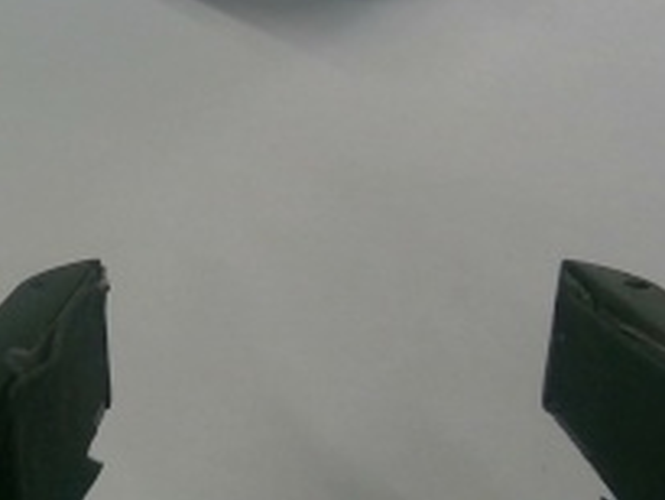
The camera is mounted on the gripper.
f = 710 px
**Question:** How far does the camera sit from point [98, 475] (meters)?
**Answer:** That's 0.153 meters.

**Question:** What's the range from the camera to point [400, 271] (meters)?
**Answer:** Point [400, 271] sits about 0.189 meters away.

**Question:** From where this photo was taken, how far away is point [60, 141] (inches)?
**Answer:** The camera is 8.6 inches from point [60, 141].

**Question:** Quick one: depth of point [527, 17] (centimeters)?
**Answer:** It's about 25.5 centimeters away.

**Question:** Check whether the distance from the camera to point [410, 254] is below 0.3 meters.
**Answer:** Yes

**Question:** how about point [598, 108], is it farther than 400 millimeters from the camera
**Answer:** No

